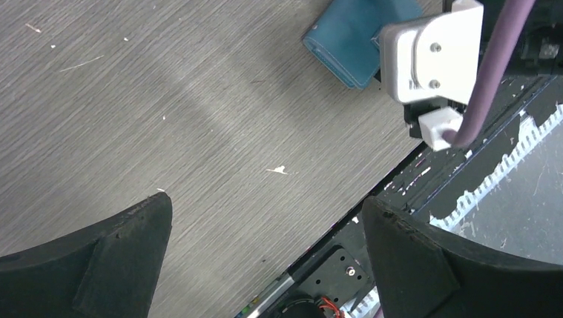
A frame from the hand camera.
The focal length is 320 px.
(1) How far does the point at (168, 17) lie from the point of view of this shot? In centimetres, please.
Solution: 27.4 centimetres
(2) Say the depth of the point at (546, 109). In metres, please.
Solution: 0.447 metres
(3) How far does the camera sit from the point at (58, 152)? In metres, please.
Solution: 0.270 metres
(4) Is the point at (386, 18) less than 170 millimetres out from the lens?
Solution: Nope
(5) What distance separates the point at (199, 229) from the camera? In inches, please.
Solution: 12.9 inches
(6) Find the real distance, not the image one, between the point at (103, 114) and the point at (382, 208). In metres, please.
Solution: 0.254 metres
